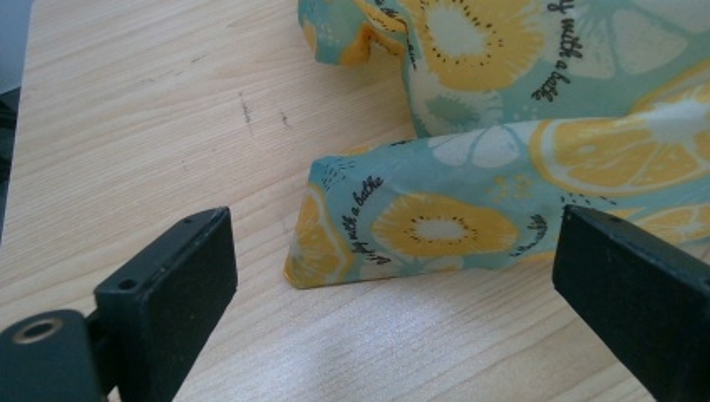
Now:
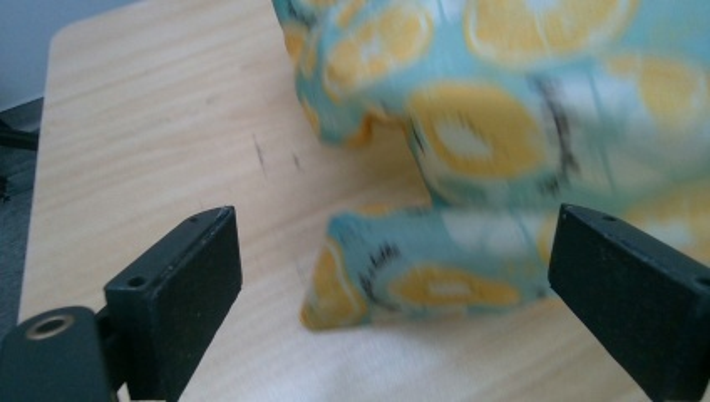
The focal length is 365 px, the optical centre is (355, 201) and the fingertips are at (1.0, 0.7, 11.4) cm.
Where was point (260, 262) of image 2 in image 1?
[244, 221]
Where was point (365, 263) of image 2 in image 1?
[349, 203]
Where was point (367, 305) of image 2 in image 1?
[354, 258]
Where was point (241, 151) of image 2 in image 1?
[227, 110]
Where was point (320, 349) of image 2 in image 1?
[307, 307]
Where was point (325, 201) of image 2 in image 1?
[314, 158]
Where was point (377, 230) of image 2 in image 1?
[360, 165]
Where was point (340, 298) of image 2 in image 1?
[325, 251]
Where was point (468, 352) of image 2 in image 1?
[465, 310]
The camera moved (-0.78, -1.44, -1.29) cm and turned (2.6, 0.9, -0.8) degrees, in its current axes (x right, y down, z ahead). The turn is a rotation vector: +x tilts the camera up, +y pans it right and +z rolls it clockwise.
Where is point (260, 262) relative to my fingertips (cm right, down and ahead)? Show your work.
In image 1: (244, 221)
Lens distortion: small
With the camera's turn undone = (244, 221) rotated by (-2.6, -0.9, 0.8) degrees = (237, 236)
Shift in y = 236 - 262 = -26 px
Pixels from centre = 236 - 201 = 35 px
Depth = (focal length * move down - pixels from centre * move ahead) / shift = (365 * (-1.44) - 35 * (-1.29)) / (-26) = (-525.6 - (-45.15)) / (-26) = -480.45 / (-26) = 18.5 cm
Right of the camera = (x - centre x) * depth / focal length = (260 - 355) * 18.5 / 365 = -4.8 cm
Down from the camera = (y - centre y) * depth / focal length = (262 - 201) * 18.5 / 365 = 3.1 cm
Offset = (right, down, depth) - fingertips = (-4.8, 3.1, 18.5) - (1.0, 0.7, 11.4) = (-5.8, 2.4, 7.1) cm
Would the fingertips close on that exact spot? no
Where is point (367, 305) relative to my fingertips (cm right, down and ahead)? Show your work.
In image 1: (354, 258)
Lens distortion: small
With the camera's turn undone = (354, 258) rotated by (-2.6, -0.9, 0.8) degrees = (347, 275)
Shift in y = 275 - 305 = -30 px
Pixels from centre = 275 - 201 = 74 px
Depth = (focal length * move down - pixels from centre * move ahead) / shift = (365 * (-1.44) - 74 * (-1.29)) / (-30) = (-525.6 - (-95.46)) / (-30) = -430.14 / (-30) = 14.3 cm
Right of the camera = (x - centre x) * depth / focal length = (367 - 355) * 14.3 / 365 = 0.5 cm
Down from the camera = (y - centre y) * depth / focal length = (305 - 201) * 14.3 / 365 = 4.1 cm
Offset = (right, down, depth) - fingertips = (0.5, 4.1, 14.3) - (1.0, 0.7, 11.4) = (-0.5, 3.4, 2.9) cm
Would the fingertips close on that exact spot? no
